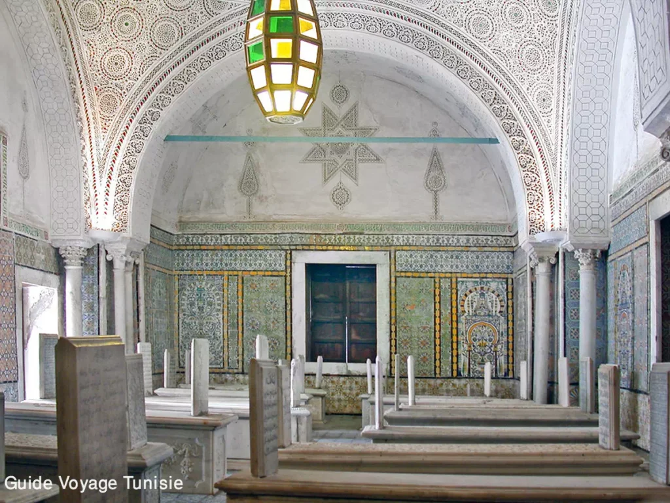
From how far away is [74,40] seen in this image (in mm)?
8742

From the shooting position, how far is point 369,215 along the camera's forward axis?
11523mm

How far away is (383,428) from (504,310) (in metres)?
5.42

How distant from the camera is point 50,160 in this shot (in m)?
9.09

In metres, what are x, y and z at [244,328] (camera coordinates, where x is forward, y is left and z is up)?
(11.45, 1.21, -1.03)

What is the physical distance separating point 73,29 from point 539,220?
17.0 feet

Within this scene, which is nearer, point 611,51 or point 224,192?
point 611,51

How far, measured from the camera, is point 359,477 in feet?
12.9

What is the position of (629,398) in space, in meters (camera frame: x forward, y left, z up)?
(7.54, -2.59, -1.30)

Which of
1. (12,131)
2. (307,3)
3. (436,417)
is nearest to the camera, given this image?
(307,3)

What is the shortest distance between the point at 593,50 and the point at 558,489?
526cm

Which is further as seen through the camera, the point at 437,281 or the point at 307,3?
the point at 437,281

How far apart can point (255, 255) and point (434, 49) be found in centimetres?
397

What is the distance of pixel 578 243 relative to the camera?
27.5ft

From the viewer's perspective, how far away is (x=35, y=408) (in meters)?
6.46

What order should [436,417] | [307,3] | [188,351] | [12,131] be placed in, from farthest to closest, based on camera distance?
[188,351]
[12,131]
[436,417]
[307,3]

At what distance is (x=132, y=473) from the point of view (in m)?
4.31

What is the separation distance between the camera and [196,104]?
9664 millimetres

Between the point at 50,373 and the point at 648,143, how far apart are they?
561 centimetres

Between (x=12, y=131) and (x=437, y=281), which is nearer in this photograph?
(x=12, y=131)

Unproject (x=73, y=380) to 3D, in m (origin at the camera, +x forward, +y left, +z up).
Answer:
(3.51, 1.07, -0.53)

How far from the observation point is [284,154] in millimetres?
11641

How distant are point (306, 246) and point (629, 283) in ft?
16.3
